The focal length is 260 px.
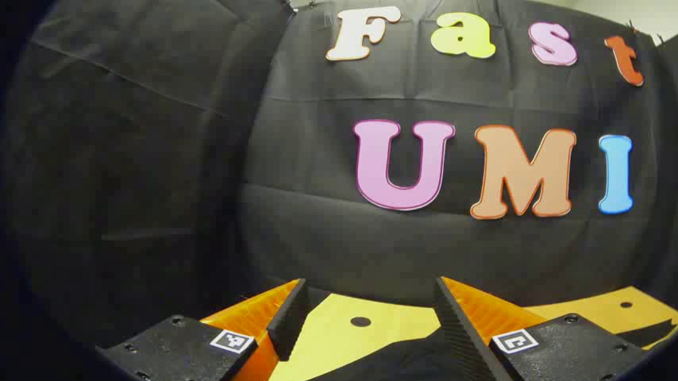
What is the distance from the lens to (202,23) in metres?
0.526

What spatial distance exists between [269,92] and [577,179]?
115.9 centimetres

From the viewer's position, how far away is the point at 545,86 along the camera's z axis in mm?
538

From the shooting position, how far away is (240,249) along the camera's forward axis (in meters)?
0.862

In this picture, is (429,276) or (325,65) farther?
(325,65)

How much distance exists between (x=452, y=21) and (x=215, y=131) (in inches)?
37.54

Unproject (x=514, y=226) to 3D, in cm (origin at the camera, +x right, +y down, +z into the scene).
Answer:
(48.3, 13.3, 57.9)

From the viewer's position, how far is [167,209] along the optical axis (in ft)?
1.801

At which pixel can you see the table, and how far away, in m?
[335, 340], 0.475 m

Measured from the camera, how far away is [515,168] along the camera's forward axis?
1.909 ft

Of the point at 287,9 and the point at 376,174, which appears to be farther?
the point at 287,9

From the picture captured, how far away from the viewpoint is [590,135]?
477 millimetres

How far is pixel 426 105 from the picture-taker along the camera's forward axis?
68.3cm

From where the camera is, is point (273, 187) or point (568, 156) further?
point (273, 187)

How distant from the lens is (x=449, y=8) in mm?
669

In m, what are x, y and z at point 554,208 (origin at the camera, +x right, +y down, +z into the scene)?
(0.612, 0.085, 0.530)

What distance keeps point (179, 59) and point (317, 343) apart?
865mm

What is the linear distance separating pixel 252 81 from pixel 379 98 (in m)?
0.503
